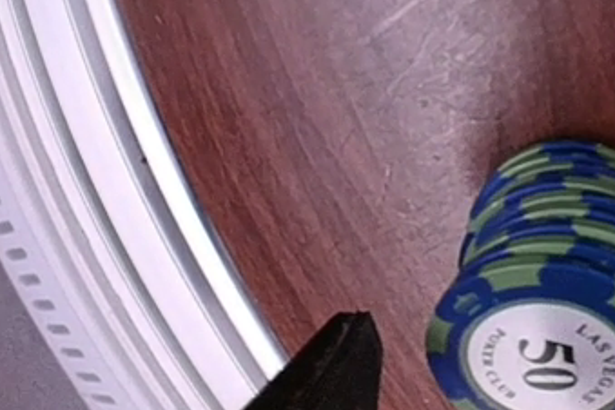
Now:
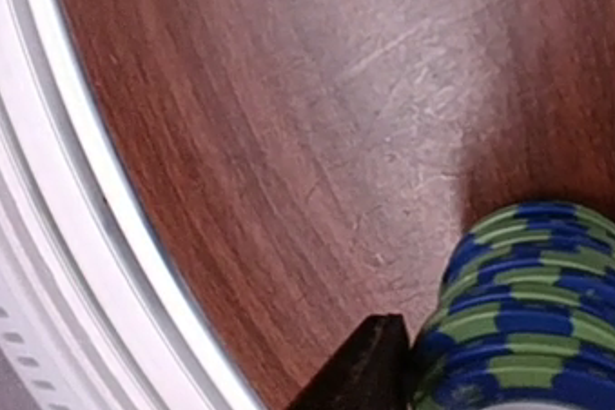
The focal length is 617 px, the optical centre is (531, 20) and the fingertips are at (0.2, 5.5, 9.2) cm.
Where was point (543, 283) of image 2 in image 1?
[565, 202]
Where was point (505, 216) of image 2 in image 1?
[530, 153]
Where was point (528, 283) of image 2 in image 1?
[552, 203]
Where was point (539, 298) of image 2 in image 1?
[563, 214]
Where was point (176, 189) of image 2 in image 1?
[215, 143]
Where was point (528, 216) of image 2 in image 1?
[552, 151]
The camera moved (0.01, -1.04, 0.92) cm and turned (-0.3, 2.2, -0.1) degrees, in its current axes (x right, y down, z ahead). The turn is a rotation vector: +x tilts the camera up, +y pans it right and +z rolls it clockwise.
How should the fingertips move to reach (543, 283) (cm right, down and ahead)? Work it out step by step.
Match in image 1: (565, 202)
Lens distortion: too large to triangulate
Depth ≈ 8.5 cm
Right of the camera ≈ 0.2 cm
Down from the camera ≈ 3.9 cm
From the fingertips = (right, down, depth) − fingertips = (0.2, 3.9, 8.5) − (0.2, 5.5, 9.2) = (0.0, -1.6, -0.7) cm
Between the fingers? maybe
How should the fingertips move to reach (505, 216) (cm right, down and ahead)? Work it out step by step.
Match in image 1: (530, 153)
Lens distortion: small
With the camera's turn undone = (530, 153) rotated by (0.3, -2.2, 0.1) degrees = (506, 150)
Disparity in y = 150 − 216 = -66 px
Pixels from centre = 150 − 20 = 130 px
Depth = (focal length × move down − pixels from centre × move ahead) / disparity = (617 × (-1.04) − 130 × 0.92) / (-66) = (-641.68 − 119.6) / (-66) = -761.28 / (-66) = 11.5 cm
Right of the camera = (x − centre x) × depth / focal length = (505 − 531) × 11.5 / 617 = -0.5 cm
Down from the camera = (y − centre y) × depth / focal length = (216 − 20) × 11.5 / 617 = 3.7 cm
From the fingertips = (right, down, depth) − fingertips = (-0.5, 3.7, 11.5) − (0.2, 5.5, 9.2) = (-0.7, -1.8, 2.3) cm
Between the fingers? no
